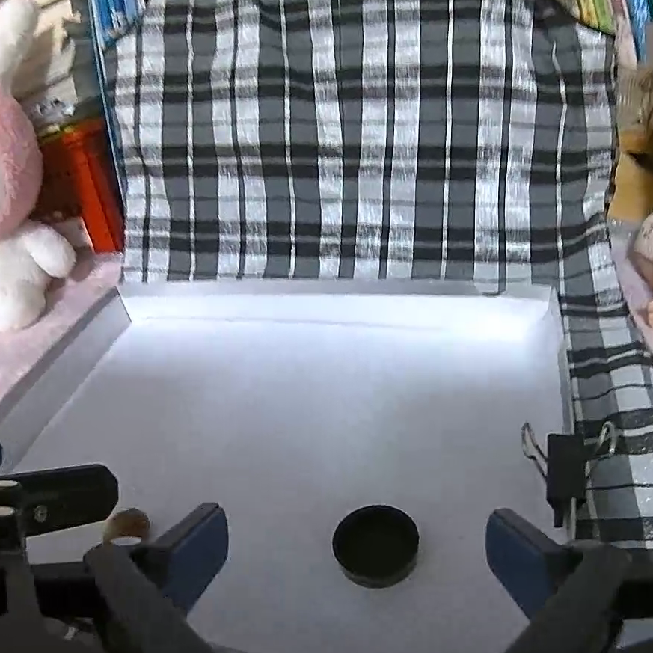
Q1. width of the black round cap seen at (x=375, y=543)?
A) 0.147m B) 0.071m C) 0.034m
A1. C) 0.034m

